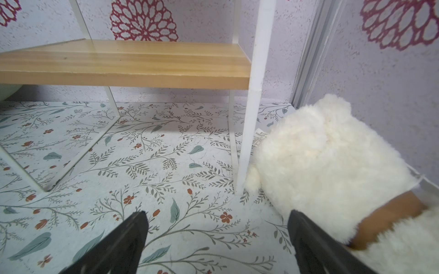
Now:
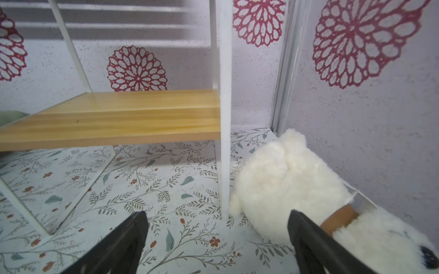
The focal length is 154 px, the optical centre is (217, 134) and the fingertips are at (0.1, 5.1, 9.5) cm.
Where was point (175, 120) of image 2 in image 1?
[187, 64]
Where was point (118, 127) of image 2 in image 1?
[114, 65]
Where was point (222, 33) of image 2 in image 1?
out of view
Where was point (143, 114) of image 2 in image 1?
[147, 57]
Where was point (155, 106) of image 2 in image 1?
[163, 52]
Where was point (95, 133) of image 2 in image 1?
[86, 69]
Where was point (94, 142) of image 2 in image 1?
[81, 78]
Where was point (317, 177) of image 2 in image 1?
[369, 152]
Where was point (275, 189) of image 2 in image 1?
[310, 164]
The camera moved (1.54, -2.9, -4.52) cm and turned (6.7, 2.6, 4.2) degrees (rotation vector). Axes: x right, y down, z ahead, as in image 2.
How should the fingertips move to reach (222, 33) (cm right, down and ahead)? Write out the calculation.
Same point in image 1: out of view, so can't triangulate
Depth by eye ≈ 13.4 cm
Right of the camera ≈ 0.4 cm
Down from the camera ≈ -8.2 cm
Offset = (right, down, depth) - fingertips = (0.4, -8.2, 13.4) - (0.1, 5.1, 9.5) = (0.3, -13.3, 3.9) cm
Between the fingers? no
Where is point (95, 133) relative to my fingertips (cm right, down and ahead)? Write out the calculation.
Same point in image 1: (86, 69)
Lens distortion: small, but non-square pixels can throw off triangulation
Depth by eye ≈ 18.4 cm
Right of the camera = (x - centre x) · depth / focal length = (95 - 217) · 18.4 / 154 = -14.6 cm
Down from the camera = (y - centre y) · depth / focal length = (133 - 134) · 18.4 / 154 = -0.1 cm
Offset = (right, down, depth) - fingertips = (-14.6, -0.1, 18.4) - (0.1, 5.1, 9.5) = (-14.7, -5.2, 8.9) cm
Between the fingers? no
